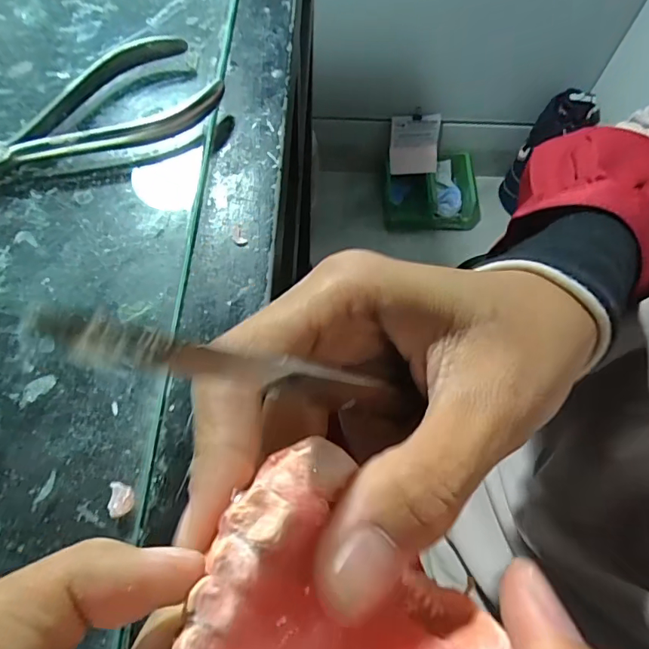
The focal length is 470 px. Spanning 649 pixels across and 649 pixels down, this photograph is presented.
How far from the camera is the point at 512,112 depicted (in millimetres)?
1013

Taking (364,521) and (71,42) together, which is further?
(71,42)

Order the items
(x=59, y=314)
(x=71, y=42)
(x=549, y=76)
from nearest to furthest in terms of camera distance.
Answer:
(x=59, y=314) → (x=71, y=42) → (x=549, y=76)

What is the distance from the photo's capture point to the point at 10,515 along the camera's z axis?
5.54 inches

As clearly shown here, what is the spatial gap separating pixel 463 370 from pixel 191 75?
0.640 ft

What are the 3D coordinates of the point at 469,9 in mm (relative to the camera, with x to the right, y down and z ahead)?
(223, -486, 729)

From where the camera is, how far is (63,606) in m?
0.069

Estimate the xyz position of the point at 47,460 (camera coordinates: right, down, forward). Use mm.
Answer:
(-87, 43, 149)

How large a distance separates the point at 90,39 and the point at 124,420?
0.631ft

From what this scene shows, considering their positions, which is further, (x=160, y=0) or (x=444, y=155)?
(x=444, y=155)

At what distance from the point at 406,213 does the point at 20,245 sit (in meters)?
0.975

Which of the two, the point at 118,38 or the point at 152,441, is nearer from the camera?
the point at 152,441

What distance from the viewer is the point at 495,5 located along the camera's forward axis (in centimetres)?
73.2

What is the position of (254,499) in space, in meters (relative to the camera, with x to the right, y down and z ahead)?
(-0.013, 0.033, 0.090)

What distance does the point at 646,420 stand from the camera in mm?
170

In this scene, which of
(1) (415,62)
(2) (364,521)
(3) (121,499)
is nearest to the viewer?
(2) (364,521)

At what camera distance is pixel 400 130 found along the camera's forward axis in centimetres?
101.7

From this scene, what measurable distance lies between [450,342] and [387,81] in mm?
922

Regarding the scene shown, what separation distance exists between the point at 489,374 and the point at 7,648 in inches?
3.91

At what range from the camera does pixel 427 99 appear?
0.971m

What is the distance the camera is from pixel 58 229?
0.600 feet

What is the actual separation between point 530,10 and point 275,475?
0.946m

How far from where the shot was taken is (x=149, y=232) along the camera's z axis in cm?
18.4
